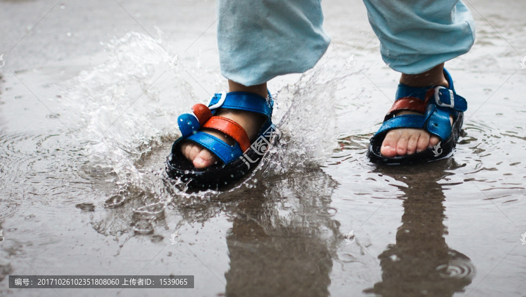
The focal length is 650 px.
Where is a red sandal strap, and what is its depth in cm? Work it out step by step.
Pixel: (229, 130)
Edges: (210, 118), (249, 142)
Size in the image = sqrt((249 - 210)^2 + (142 - 118)^2) = 46 px
Actual size ≈ 5.0 cm
Distance = focal length * actual size / size in the image = 650 * 5.0 / 46 = 70.7 cm
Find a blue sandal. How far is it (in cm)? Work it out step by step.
Pixel: (223, 151)
Edges: (172, 177), (271, 99)
Size in the image = sqrt((271 - 172)^2 + (177 - 99)^2) = 126 px
Actual size ≈ 13.7 cm
Distance = focal length * actual size / size in the image = 650 * 13.7 / 126 = 70.7 cm
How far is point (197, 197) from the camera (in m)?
0.669
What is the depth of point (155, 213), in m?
0.640
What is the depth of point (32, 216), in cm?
64.6
